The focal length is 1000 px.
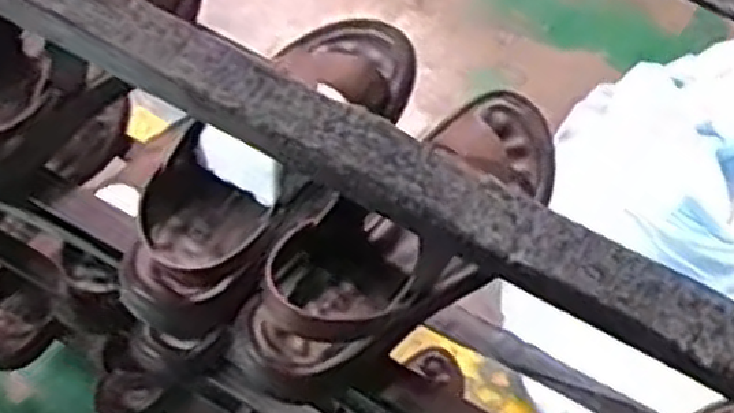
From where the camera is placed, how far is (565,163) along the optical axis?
59.03 inches

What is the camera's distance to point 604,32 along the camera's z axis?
193.1cm

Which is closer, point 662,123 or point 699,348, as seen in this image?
point 699,348

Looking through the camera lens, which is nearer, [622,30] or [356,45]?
[356,45]

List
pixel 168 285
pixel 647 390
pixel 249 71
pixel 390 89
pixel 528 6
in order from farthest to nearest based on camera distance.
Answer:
pixel 528 6 → pixel 647 390 → pixel 390 89 → pixel 168 285 → pixel 249 71

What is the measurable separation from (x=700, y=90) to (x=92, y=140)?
802 mm

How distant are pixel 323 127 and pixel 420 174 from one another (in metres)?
0.05

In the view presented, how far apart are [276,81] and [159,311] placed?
302 mm

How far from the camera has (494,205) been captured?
41.9cm

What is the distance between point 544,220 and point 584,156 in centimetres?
108.8

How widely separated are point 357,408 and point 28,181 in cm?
31.5

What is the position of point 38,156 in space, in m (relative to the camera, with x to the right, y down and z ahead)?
(-0.245, -0.036, 0.802)

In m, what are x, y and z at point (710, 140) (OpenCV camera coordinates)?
(0.458, -0.090, 1.291)

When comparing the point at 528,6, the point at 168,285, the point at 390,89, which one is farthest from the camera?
the point at 528,6

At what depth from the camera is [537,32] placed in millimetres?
1900

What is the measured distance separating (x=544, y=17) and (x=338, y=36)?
1.20 metres

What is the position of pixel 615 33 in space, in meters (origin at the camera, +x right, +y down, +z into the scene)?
(0.490, -0.340, 1.935)

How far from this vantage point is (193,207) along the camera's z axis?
2.438 ft

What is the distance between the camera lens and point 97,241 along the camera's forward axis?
33.63 inches

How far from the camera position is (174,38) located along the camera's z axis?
466 millimetres

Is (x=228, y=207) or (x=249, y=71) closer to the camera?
(x=249, y=71)

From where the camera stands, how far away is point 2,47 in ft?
2.67

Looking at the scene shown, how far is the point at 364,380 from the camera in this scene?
2.275 ft
